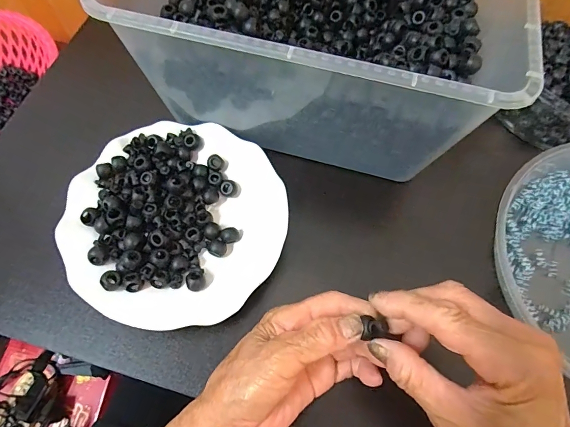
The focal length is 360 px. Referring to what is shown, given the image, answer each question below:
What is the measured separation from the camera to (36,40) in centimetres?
58.5

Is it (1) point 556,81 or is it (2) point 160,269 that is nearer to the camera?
(2) point 160,269

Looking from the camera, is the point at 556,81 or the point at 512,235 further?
the point at 556,81

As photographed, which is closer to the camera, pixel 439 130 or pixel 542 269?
pixel 439 130

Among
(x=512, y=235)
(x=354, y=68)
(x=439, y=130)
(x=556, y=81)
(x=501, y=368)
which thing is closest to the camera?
(x=501, y=368)

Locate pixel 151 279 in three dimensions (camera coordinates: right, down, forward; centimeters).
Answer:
(-10.5, 5.2, 28.1)

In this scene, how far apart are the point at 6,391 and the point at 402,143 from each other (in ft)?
2.442

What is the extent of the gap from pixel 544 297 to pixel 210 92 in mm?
319

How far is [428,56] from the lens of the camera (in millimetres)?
289

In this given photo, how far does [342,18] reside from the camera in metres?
0.371

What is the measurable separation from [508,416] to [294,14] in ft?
1.184

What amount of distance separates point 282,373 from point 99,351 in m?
0.162

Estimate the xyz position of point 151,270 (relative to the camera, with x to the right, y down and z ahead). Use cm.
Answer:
(-10.5, 4.4, 28.0)

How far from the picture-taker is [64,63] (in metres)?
0.391

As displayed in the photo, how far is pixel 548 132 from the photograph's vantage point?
1.206 feet

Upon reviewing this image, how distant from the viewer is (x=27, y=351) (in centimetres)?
63.8

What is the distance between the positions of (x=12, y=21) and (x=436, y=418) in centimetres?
79.3

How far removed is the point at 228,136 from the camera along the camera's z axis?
0.338 meters

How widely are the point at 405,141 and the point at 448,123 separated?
0.114 ft

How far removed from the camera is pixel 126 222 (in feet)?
0.959

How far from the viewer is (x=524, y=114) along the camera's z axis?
0.372m

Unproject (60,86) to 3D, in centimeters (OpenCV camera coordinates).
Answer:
(-24.5, -13.8, 38.6)

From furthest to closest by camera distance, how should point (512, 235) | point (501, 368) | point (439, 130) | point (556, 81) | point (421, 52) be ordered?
point (556, 81) > point (512, 235) > point (421, 52) > point (439, 130) > point (501, 368)
